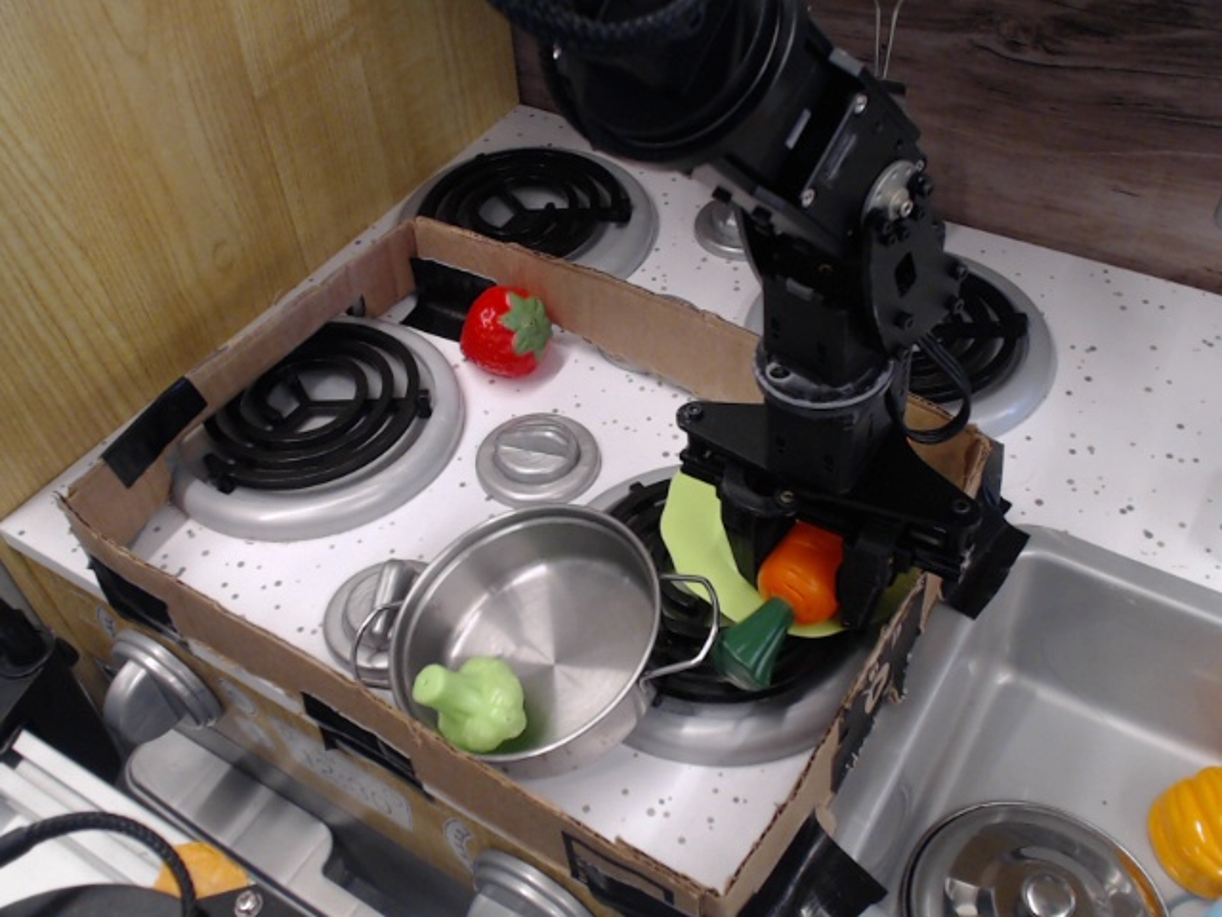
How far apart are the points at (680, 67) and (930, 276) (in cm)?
12.5
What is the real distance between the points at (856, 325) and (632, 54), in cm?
13.0
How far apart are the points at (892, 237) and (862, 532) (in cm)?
12.2
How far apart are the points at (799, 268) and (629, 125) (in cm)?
10.6
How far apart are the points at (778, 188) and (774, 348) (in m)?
0.082
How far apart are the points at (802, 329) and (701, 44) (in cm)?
12.0
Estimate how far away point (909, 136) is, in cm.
27.0
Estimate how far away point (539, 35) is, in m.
0.205
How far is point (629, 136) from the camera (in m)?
0.219
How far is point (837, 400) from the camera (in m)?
0.321
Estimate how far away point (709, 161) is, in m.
0.231
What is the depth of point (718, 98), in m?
0.207
